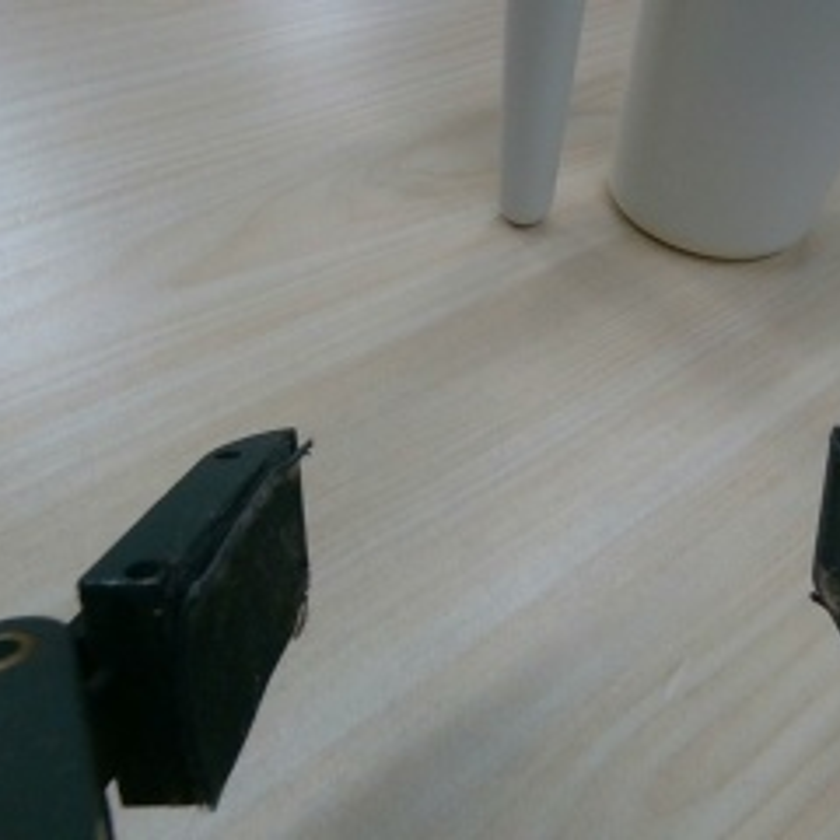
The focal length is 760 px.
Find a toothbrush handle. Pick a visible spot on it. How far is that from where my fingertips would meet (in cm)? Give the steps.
Where the fingertips would meet: at (569, 470), depth ≈ 11.4 cm
Toothbrush handle: at (526, 43), depth ≈ 19.2 cm
Ahead = object depth - fingertip depth = 19.2 - 11.4 = 7.8 cm
Right of the fingertips ≈ -0.4 cm
Down from the fingertips ≈ -10.3 cm
Total distance = sqrt(ahead^2 + right^2 + down^2) = sqrt(7.8^2 + (-0.4)^2 + (-10.3)^2) = 12.9 cm
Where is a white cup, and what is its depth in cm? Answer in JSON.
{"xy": [757, 78], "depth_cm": 19.5}
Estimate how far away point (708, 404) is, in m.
0.200
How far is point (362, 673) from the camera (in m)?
0.144
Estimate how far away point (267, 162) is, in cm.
25.2
